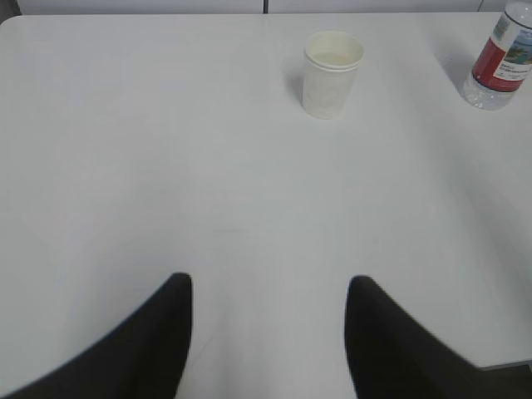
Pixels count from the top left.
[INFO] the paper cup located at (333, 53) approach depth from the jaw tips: 17 inches
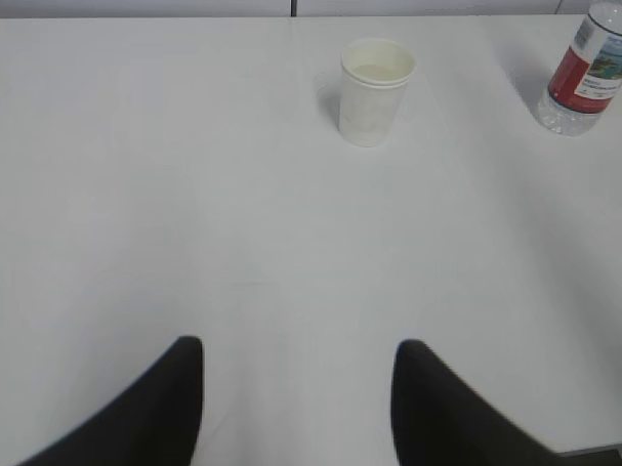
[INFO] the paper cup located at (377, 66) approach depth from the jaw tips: 17 inches
